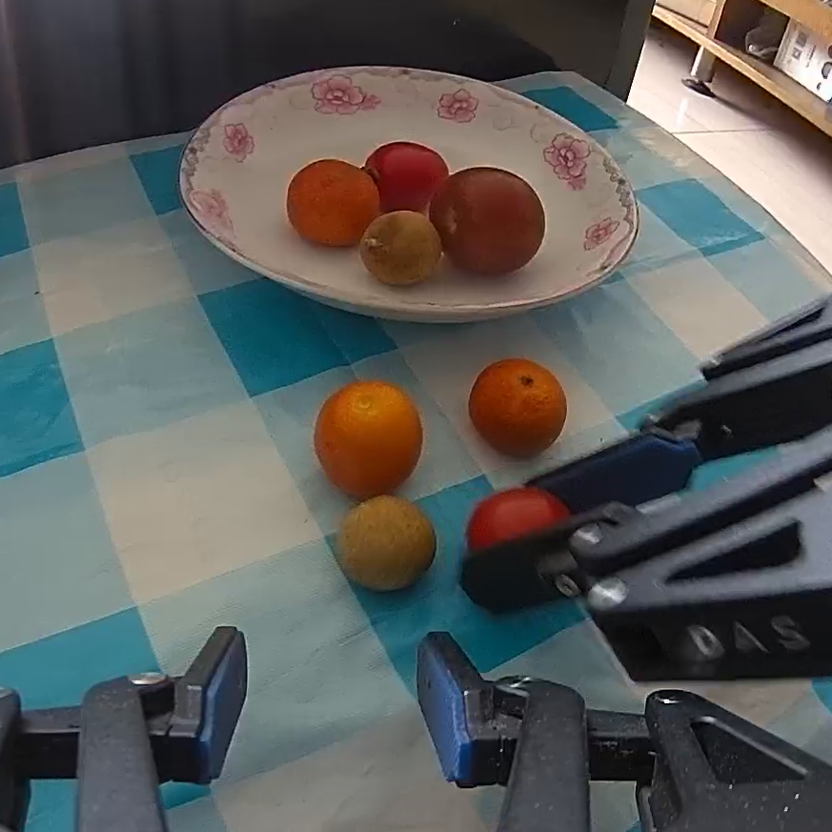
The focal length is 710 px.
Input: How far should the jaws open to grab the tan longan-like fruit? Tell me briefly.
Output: I'd say 27 millimeters.
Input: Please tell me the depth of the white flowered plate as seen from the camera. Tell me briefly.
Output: Depth: 294 millimeters.
